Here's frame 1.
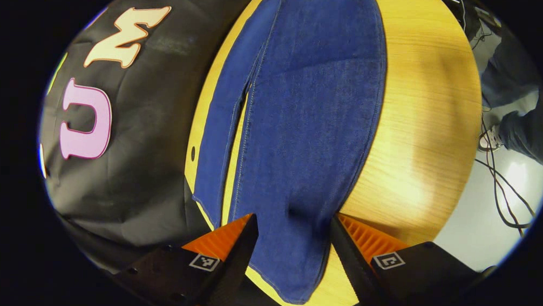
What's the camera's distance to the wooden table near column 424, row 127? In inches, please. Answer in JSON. {"result_in": 3.2}
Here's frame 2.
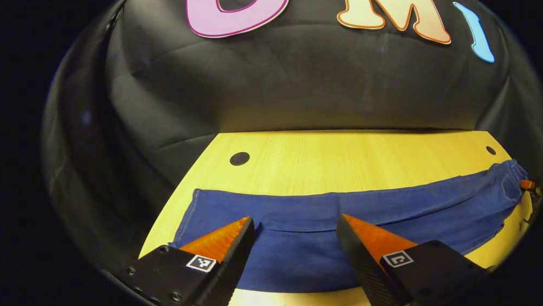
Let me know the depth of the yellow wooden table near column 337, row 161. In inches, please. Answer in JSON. {"result_in": 15.1}
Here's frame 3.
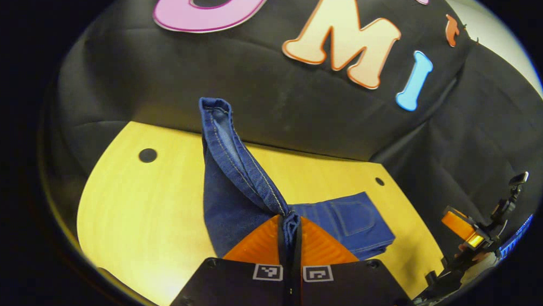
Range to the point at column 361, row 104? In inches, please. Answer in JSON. {"result_in": 19.0}
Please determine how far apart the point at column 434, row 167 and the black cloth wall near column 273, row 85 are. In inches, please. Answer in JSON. {"result_in": 40.4}
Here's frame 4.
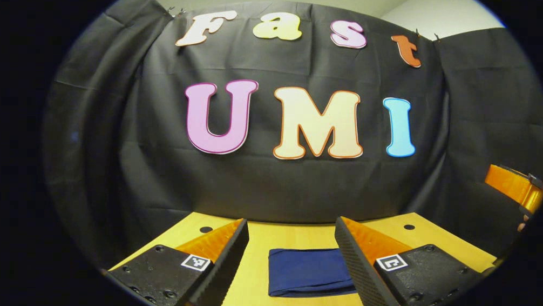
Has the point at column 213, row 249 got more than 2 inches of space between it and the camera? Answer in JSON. {"result": true}
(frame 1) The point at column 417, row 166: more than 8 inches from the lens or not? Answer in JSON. {"result": false}
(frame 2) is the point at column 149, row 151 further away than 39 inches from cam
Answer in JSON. {"result": false}
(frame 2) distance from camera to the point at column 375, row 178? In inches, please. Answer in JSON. {"result_in": 12.4}
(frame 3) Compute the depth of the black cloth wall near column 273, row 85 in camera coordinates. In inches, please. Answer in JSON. {"result_in": 15.7}
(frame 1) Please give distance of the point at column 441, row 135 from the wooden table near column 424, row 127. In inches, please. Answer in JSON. {"result_in": 0.6}
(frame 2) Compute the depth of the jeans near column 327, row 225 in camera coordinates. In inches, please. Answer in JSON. {"result_in": 9.8}
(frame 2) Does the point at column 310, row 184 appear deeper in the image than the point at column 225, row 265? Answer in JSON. {"result": true}
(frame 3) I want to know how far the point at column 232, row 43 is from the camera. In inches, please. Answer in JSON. {"result_in": 11.9}
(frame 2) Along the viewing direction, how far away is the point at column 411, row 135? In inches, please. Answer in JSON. {"result_in": 15.5}
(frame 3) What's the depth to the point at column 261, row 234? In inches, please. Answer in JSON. {"result_in": 4.1}
